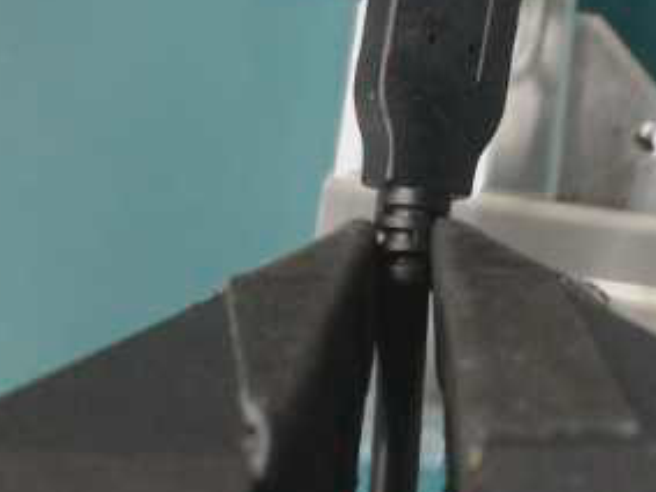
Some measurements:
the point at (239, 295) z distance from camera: 11.8 cm.
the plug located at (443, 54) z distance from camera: 15.9 cm.
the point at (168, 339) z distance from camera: 10.5 cm.
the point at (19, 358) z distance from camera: 21.5 cm.
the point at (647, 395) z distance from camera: 8.9 cm.
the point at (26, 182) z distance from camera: 22.3 cm.
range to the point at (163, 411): 8.8 cm.
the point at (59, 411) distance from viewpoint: 8.8 cm.
